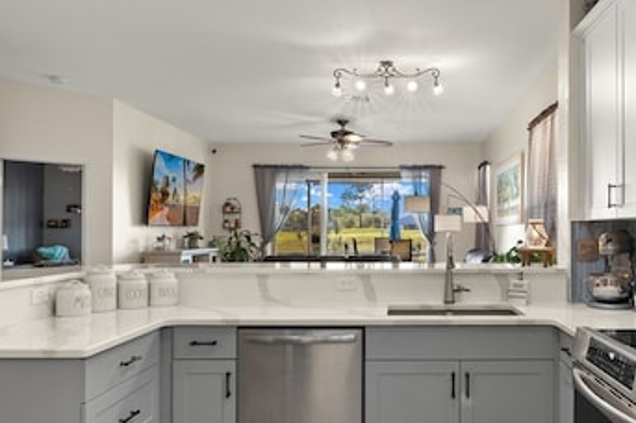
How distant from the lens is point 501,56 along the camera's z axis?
4714 mm

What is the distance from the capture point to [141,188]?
742 cm

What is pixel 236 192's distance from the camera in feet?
33.6

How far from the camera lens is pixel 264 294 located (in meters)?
3.55

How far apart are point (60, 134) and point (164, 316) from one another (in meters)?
3.98

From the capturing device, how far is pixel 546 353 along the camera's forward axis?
110 inches

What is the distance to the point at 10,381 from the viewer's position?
2.35 meters

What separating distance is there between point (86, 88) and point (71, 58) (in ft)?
3.35

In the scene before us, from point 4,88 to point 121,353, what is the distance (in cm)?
450

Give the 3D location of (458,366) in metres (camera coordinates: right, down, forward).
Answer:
(0.66, 0.72, 2.85)

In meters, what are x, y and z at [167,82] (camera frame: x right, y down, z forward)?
(-1.32, -1.16, 5.97)

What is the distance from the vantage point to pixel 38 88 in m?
6.35

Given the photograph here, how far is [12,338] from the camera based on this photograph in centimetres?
255

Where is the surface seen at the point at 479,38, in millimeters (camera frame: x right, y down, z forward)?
(1127, -1203, 4286)

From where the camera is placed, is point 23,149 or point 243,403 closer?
point 243,403

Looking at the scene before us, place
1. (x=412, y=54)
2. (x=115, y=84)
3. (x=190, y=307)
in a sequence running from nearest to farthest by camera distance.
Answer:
(x=190, y=307) → (x=412, y=54) → (x=115, y=84)

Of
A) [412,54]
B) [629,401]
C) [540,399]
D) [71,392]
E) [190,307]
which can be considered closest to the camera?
[629,401]

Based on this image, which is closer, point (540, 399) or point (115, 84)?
point (540, 399)

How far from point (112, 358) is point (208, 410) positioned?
0.66 metres

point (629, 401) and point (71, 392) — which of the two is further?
point (71, 392)

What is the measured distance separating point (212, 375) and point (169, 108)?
471cm

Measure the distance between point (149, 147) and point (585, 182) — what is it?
18.3 feet

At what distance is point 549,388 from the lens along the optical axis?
2797 millimetres
